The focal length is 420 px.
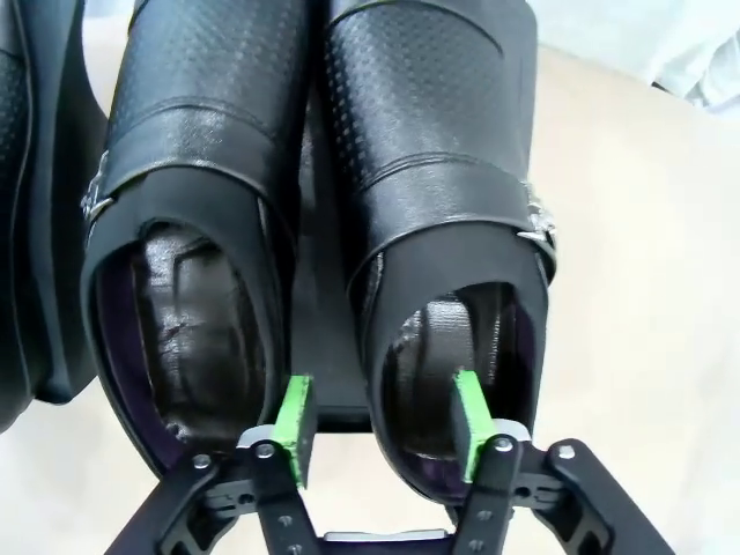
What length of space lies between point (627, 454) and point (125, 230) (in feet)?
1.43

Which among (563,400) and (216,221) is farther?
(563,400)

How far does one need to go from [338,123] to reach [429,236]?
60mm

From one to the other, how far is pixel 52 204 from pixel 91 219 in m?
0.11

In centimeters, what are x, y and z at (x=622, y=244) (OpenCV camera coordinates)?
(22.5, -3.2, 32.3)

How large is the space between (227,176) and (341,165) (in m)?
0.05

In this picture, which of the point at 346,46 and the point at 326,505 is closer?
the point at 346,46

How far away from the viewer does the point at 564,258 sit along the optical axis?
1.030ft

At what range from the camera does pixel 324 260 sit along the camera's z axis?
20.5cm

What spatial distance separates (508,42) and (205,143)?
0.16m

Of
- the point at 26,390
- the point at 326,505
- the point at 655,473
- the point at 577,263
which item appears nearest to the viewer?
the point at 26,390

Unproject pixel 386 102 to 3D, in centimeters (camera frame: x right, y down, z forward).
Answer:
(0.6, -6.1, 13.5)

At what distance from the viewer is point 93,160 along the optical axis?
0.712 ft

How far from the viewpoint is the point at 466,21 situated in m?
0.14

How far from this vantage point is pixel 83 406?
0.26m

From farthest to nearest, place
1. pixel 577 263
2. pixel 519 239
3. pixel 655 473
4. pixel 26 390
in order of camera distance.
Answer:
pixel 655 473 > pixel 577 263 > pixel 26 390 > pixel 519 239

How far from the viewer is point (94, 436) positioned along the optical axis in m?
0.26

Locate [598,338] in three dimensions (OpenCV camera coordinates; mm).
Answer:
(198, 49, 321)

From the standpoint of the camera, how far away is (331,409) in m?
0.23

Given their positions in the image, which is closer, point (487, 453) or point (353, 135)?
point (487, 453)

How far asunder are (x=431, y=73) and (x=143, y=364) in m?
0.16

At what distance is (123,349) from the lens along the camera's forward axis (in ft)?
0.45

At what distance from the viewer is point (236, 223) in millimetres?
107
